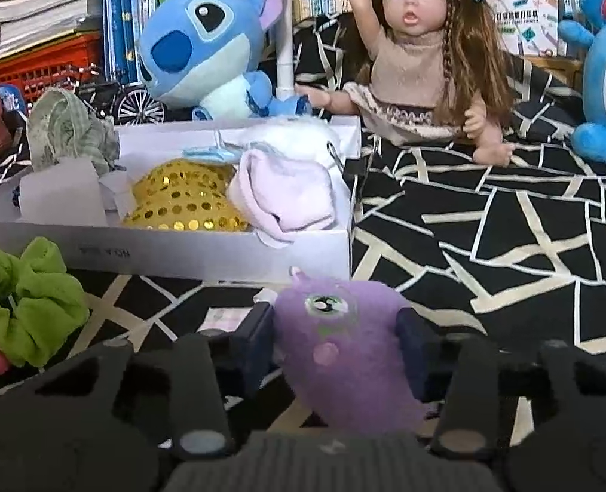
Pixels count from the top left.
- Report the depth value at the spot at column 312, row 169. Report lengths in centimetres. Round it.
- 30 cm
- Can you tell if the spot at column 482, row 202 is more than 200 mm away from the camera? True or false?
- True
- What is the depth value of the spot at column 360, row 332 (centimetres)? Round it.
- 14 cm
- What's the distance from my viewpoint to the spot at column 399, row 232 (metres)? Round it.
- 0.29 m
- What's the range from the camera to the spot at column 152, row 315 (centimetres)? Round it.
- 23 cm
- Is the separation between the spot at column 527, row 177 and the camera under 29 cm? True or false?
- False
